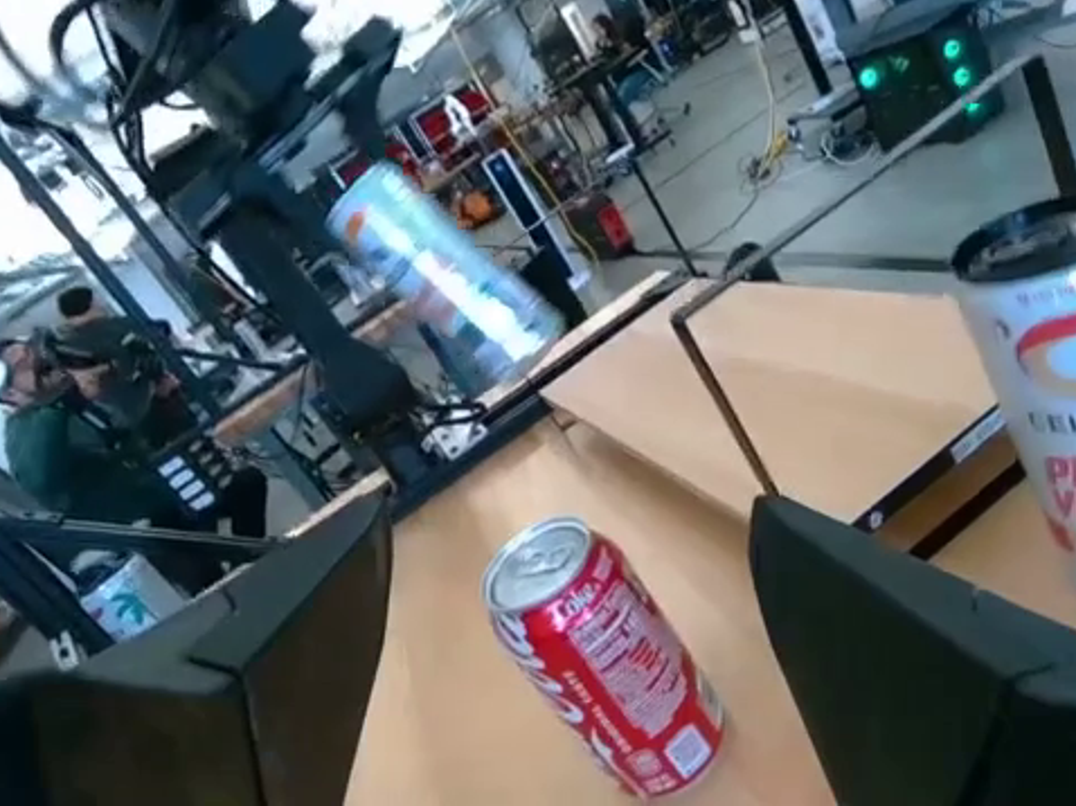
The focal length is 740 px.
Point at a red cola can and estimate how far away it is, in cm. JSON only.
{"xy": [588, 638], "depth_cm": 29.0}
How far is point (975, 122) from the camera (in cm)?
317.6
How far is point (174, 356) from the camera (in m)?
2.26
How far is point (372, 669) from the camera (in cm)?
9.3
